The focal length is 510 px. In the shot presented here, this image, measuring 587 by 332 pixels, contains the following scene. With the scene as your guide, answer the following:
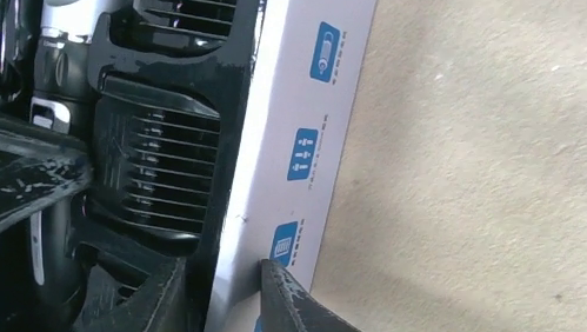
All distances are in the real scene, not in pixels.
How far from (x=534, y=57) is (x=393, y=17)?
44 mm

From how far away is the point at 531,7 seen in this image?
15.7cm

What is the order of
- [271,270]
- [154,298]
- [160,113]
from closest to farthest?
[154,298] < [271,270] < [160,113]

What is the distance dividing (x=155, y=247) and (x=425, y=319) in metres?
0.091

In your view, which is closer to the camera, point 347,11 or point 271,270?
point 271,270

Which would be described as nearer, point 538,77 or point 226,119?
point 226,119

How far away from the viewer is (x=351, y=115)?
0.182 metres

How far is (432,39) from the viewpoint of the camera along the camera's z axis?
16.9cm

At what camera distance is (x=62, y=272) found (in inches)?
7.02

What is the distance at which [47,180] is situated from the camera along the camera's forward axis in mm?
155

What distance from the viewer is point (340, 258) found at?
185mm

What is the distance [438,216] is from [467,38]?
0.183 ft

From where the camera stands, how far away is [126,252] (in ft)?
0.523

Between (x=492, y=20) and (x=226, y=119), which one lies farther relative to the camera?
(x=492, y=20)

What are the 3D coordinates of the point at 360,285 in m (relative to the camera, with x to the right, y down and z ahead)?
(0.023, 0.042, 0.181)

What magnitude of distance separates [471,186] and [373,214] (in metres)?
0.032

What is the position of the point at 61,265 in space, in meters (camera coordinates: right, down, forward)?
(-0.086, 0.037, 0.178)

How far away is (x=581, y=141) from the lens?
0.152 meters

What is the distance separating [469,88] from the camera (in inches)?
6.48

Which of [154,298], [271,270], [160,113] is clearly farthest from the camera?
[160,113]

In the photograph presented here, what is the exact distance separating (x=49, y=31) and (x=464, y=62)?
0.470 ft

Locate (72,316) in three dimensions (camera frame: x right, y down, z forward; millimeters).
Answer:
(-82, 56, 179)

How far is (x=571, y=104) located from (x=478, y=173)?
31 millimetres
